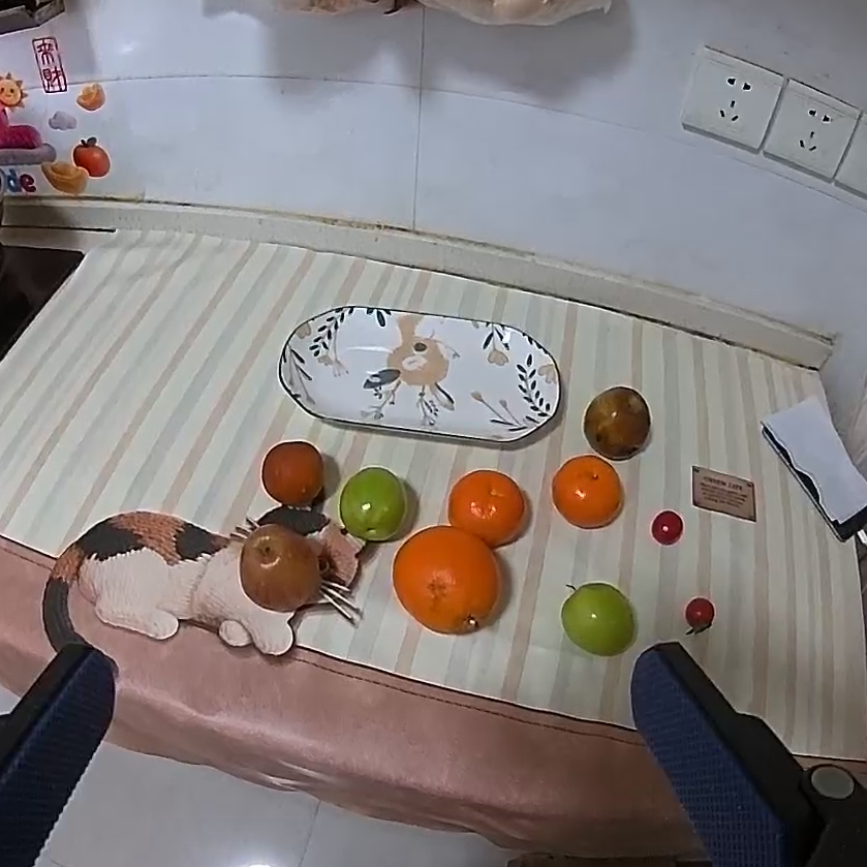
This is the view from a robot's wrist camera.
Please work out how wide the big orange near <447, 579> is. Answer in inches. Answer in JSON. Answer: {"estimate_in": 3.3}
Is the floral oval plate or the green apple near <597, 616> the nearer one? Answer in JSON. Answer: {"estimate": "green apple"}
how long the floral oval plate in real life
Answer in inches. Answer in JSON. Answer: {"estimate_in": 10.9}
